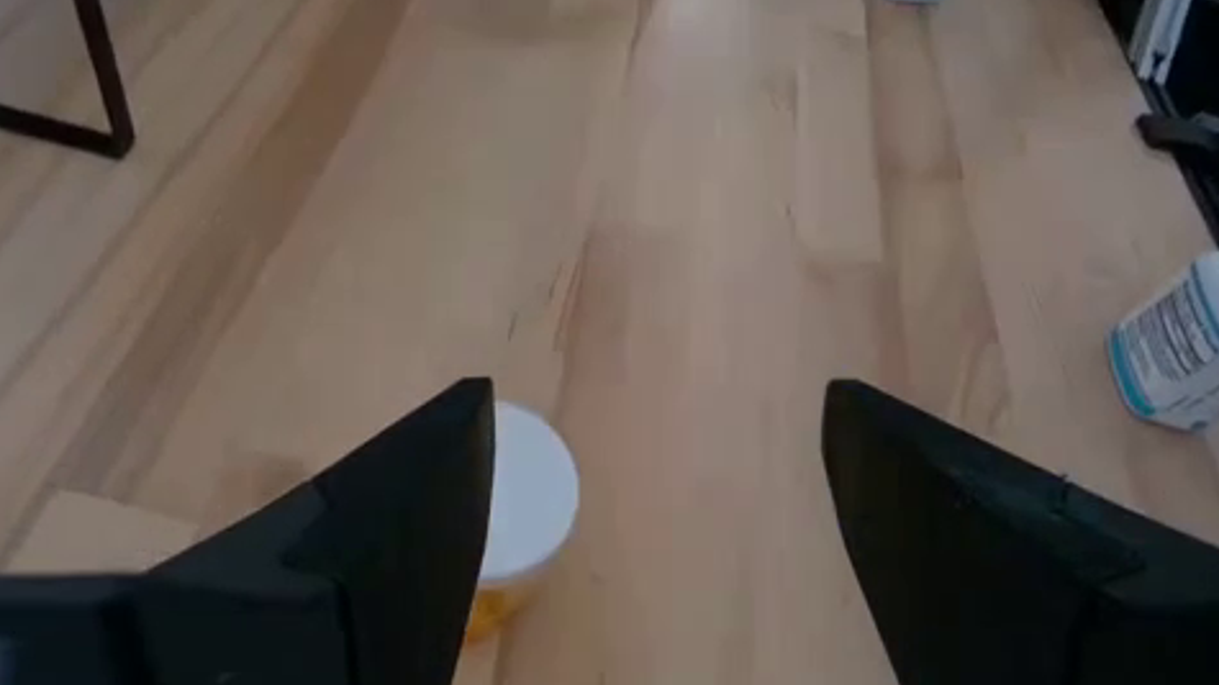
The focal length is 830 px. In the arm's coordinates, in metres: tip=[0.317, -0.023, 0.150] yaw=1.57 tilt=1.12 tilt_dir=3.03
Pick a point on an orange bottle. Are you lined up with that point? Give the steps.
Orange bottle: at (509, 524)
Where the gripper would land, going straight down: below the picture
Gap right in the picture ≈ -0.010 m
Gap up in the picture ≈ 0.030 m
Picture right, in the arm's axes = (cos(yaw), sin(yaw)) = (cos(1.57), sin(1.57)) = (0.001, 1.000)
Picture up, in the arm's axes = (-sin(yaw), cos(yaw)) = (-1.000, 0.001)
Move = gap right * picture right + gap up * picture up = -0.010 * (0.001, 1.000) + 0.030 * (-1.000, 0.001) = (-0.030, -0.010) m
Goal = tip + move = (0.317, -0.023) + (-0.030, -0.010) = (0.287, -0.033) m
Distance to move = sqrt((-0.030)^2 + (-0.010)^2) = 0.032 m
Lined up (within 0.02 m)? 0.032 >= 0.02, so no
